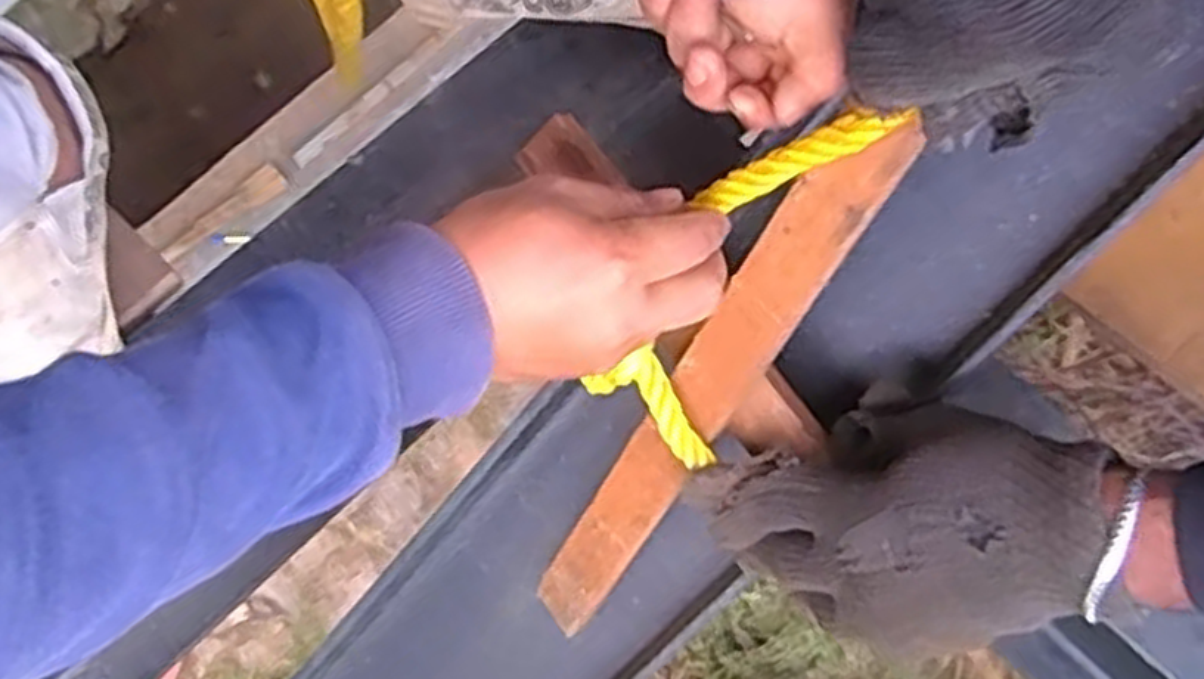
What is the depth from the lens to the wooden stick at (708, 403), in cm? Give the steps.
Edge pixels: (917, 116), (561, 632)
Real span across the line of sight ~ 30.0 cm
Span in the image = sqrt((917 - 561)**2 + (632 - 116)**2) = 627 px
Focal length ~ 1070 px
Distance = focal length * real span / span in the image = 1070 * 30.0 / 627 = 51.2 cm
